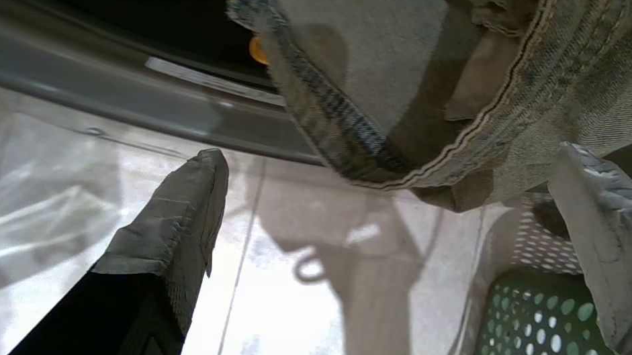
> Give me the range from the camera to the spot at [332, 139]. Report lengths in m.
0.198
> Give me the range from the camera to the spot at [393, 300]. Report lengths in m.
0.647
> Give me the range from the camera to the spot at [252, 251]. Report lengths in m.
0.639
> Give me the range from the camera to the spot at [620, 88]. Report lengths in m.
0.138
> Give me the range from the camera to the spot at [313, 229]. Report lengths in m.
0.649
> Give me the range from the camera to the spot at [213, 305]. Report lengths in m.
0.628
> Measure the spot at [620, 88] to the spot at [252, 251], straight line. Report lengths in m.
0.555
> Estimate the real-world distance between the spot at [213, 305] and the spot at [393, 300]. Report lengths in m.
0.262
